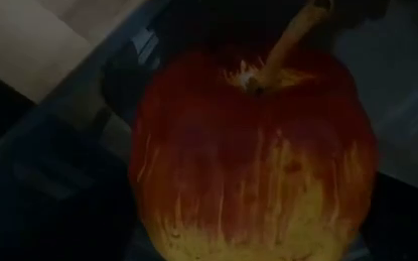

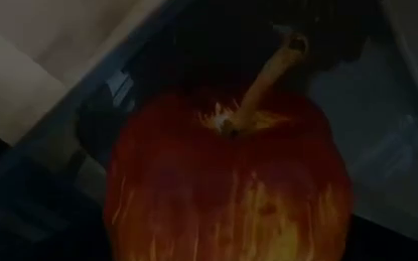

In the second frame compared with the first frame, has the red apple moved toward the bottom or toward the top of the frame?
Toward the bottom

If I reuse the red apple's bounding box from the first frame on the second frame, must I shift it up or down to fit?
Down

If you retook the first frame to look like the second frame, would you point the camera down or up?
Up

